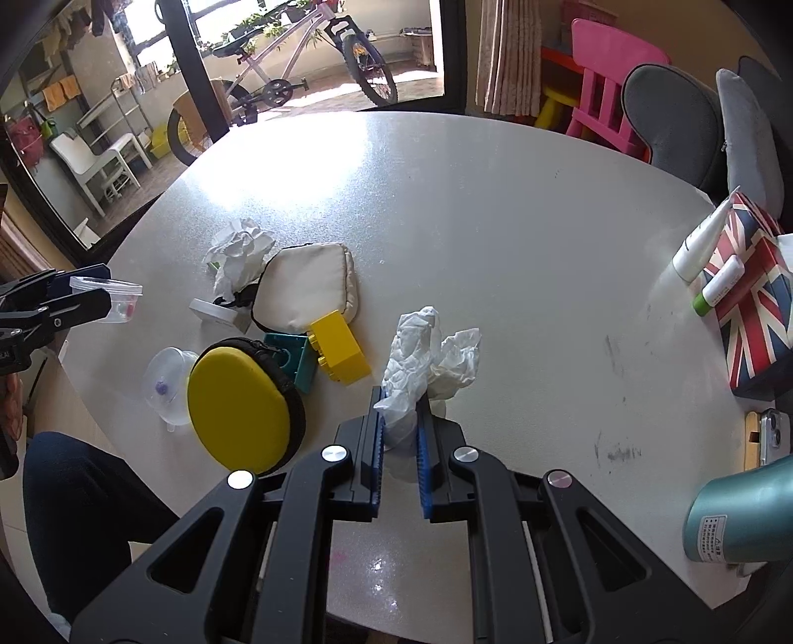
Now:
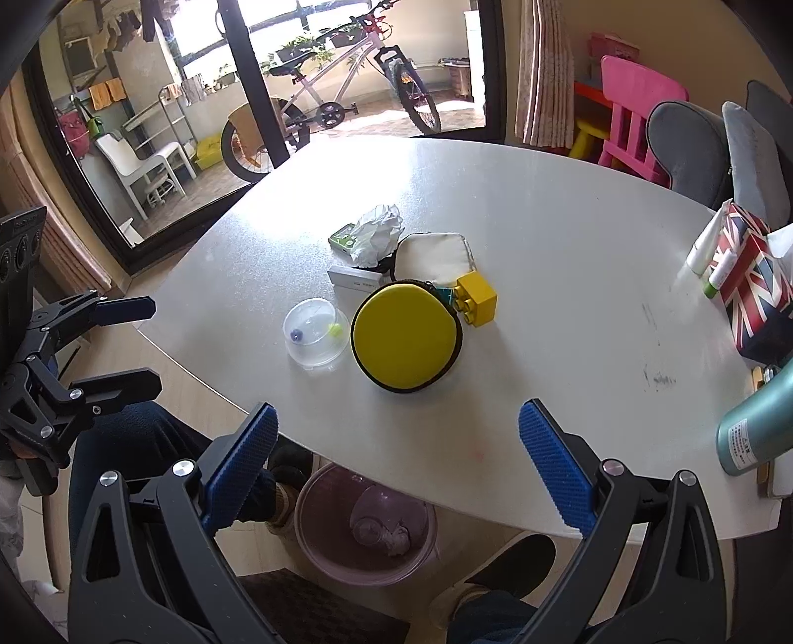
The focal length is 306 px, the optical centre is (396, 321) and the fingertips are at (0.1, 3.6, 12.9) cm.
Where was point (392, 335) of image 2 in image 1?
[219, 415]
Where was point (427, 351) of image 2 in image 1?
[260, 440]
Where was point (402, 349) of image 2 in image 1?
[231, 434]
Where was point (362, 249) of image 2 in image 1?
[220, 279]
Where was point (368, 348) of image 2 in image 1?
[202, 426]
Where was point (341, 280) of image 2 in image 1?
[203, 316]
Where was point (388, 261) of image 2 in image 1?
[251, 291]
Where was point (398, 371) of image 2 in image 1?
[235, 458]
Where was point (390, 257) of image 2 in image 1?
[254, 285]
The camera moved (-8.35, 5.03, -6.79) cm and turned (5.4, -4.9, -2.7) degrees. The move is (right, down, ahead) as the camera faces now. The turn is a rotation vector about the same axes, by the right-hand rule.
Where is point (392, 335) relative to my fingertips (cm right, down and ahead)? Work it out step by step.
Same point in image 1: (219, 415)
Lens distortion: too large to triangulate
Estimated depth ~ 21.0 cm
Right of the camera = (x - centre x) * depth / focal length = (392 - 396) * 21.0 / 306 = -0.3 cm
Down from the camera = (y - centre y) * depth / focal length = (335 - 321) * 21.0 / 306 = 1.0 cm
Offset = (right, down, depth) - fingertips = (-0.3, 1.0, 21.0) - (0.1, 3.6, 12.9) = (-0.4, -2.6, 8.1) cm
Between the fingers? no
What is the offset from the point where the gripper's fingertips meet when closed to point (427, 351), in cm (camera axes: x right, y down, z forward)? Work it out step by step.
Same point in image 1: (260, 440)
Lens distortion: too large to triangulate
Estimated depth ~ 20.3 cm
Right of the camera = (x - centre x) * depth / focal length = (427 - 396) * 20.3 / 306 = 2.1 cm
Down from the camera = (y - centre y) * depth / focal length = (351 - 321) * 20.3 / 306 = 2.0 cm
Offset = (right, down, depth) - fingertips = (2.1, 2.0, 20.3) - (0.1, 3.6, 12.9) = (2.0, -1.6, 7.4) cm
Between the fingers? no
